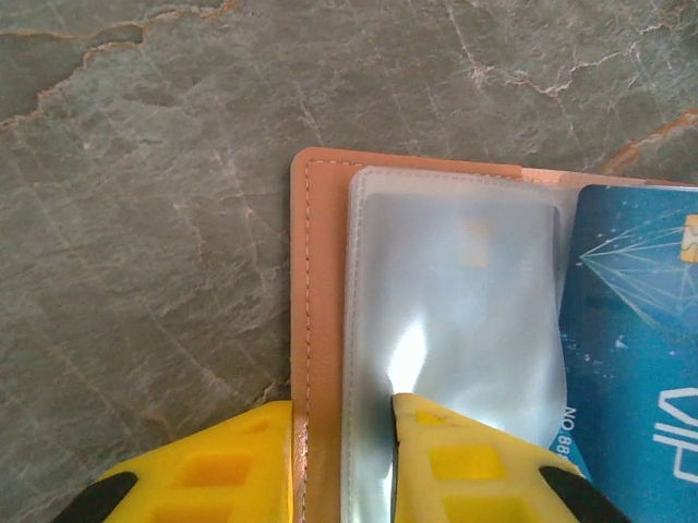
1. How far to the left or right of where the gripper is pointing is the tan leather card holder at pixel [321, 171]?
Left: 0.7 cm.
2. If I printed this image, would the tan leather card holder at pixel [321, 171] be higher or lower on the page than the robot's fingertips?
Higher.
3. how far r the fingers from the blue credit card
6.7 cm.
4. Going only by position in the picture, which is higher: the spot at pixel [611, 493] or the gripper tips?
The gripper tips.
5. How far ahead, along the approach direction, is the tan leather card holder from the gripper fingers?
2.9 cm.
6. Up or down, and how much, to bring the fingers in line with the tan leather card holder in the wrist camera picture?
Up: 4.8 cm.
